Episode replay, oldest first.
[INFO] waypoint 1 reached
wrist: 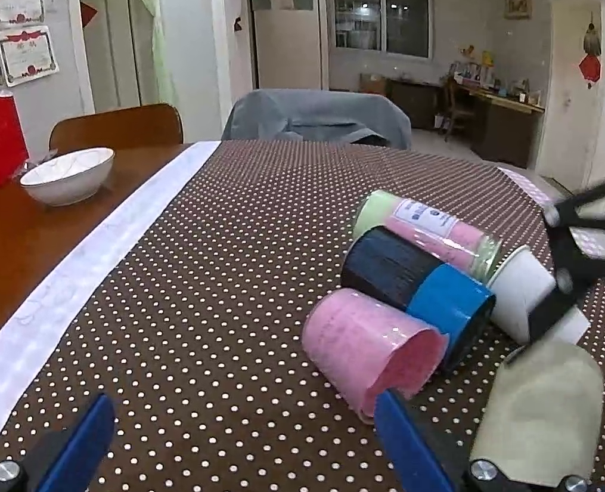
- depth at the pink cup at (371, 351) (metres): 0.19
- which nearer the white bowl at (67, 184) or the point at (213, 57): white bowl at (67, 184)
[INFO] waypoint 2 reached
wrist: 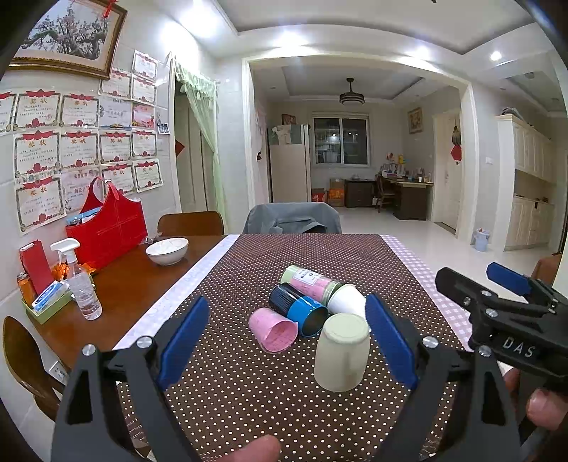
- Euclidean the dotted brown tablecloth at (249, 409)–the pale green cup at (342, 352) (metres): 0.15
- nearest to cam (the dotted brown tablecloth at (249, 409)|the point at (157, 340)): point at (157, 340)
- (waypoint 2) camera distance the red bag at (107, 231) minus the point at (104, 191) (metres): -0.14
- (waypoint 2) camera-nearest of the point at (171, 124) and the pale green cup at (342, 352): pale green cup at (342, 352)
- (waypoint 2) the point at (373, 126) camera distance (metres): 4.50
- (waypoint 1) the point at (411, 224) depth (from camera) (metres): 0.31
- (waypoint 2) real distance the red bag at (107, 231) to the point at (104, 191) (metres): 0.32
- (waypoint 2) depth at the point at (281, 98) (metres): 4.12
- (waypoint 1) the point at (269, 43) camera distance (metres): 3.41
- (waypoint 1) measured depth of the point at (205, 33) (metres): 2.00
